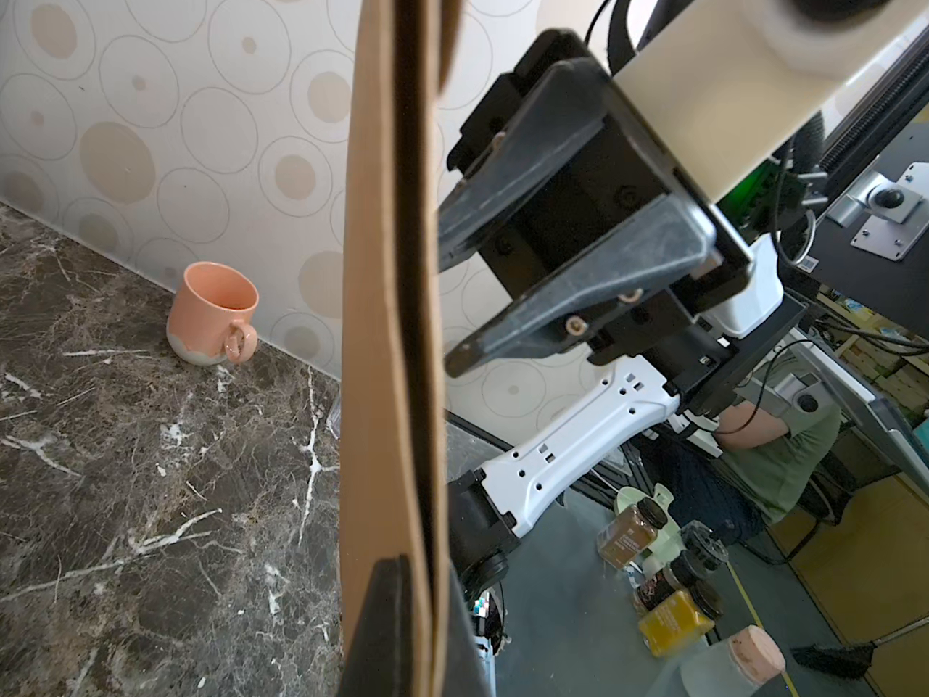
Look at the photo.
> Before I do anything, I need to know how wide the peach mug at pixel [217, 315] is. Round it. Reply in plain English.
Width-wise, the peach mug at pixel [217, 315] comes in at 10 centimeters.
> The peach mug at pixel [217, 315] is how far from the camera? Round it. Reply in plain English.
From the lens, the peach mug at pixel [217, 315] is about 56 centimeters away.
